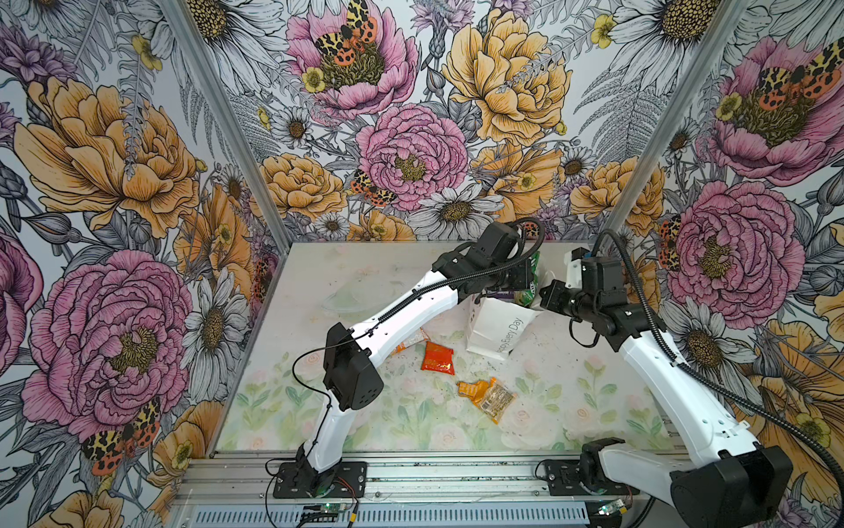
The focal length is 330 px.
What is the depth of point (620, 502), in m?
0.726
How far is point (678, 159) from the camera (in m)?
0.911
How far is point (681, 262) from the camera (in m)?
0.903
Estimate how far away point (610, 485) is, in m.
0.693
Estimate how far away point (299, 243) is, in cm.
126.2
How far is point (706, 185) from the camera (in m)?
0.823
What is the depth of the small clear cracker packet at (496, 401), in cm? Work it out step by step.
Actual span ≈ 8.3 cm
Edges: (488, 415), (505, 387)
Apparent span = √((505 - 488)² + (415 - 387)²) = 33 px
Distance = focal length · actual span / apparent span = 330 · 8.3 / 33 = 83.0 cm
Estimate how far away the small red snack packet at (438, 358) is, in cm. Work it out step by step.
Actual span ≈ 9.2 cm
Edges: (422, 355), (454, 360)
Apparent span = √((454 - 422)² + (360 - 355)²) = 32 px
Distance = focal length · actual span / apparent span = 330 · 9.2 / 32 = 94.9 cm
